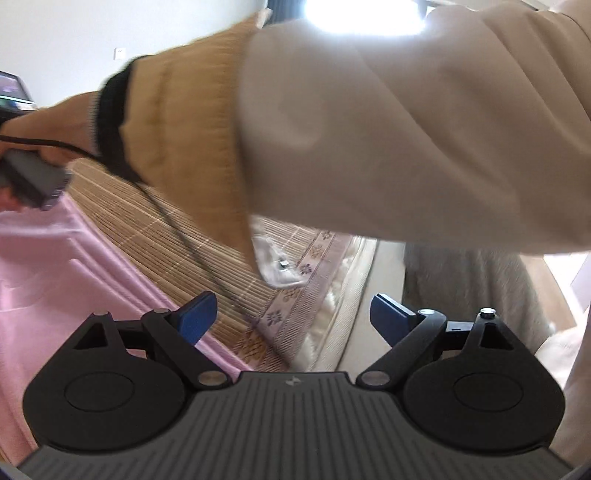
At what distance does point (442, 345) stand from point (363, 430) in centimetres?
5.6

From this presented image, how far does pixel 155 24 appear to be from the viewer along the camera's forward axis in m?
1.482

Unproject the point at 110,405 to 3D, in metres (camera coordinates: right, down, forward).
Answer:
(-0.042, 0.040, 0.043)

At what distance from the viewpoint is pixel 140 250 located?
21.9 centimetres

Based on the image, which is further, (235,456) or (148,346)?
(148,346)

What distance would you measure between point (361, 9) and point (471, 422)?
3.579 m

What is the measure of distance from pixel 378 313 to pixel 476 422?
0.276 ft

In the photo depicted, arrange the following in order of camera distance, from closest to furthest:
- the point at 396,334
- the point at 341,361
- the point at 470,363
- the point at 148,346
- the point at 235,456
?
the point at 235,456 < the point at 470,363 < the point at 148,346 < the point at 396,334 < the point at 341,361

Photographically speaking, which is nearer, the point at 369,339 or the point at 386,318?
the point at 386,318

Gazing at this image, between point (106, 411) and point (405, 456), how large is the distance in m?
0.063

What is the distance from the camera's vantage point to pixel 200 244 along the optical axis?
24.7 cm

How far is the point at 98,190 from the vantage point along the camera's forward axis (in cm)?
27.1

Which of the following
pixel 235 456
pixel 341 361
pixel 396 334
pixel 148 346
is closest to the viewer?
pixel 235 456

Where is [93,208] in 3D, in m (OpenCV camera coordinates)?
(-0.218, -0.026, 0.241)

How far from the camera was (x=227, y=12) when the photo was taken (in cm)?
213.5

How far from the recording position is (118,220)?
9.36 inches

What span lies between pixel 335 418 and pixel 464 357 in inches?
1.66

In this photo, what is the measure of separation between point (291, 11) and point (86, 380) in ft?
12.105

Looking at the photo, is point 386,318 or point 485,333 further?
point 386,318

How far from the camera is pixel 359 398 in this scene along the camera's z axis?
0.054m

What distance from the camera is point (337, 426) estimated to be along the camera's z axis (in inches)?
1.81

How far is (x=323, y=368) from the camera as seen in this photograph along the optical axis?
0.617ft

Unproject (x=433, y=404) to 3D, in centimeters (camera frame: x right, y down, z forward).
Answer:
(3.1, 3.9, 4.8)
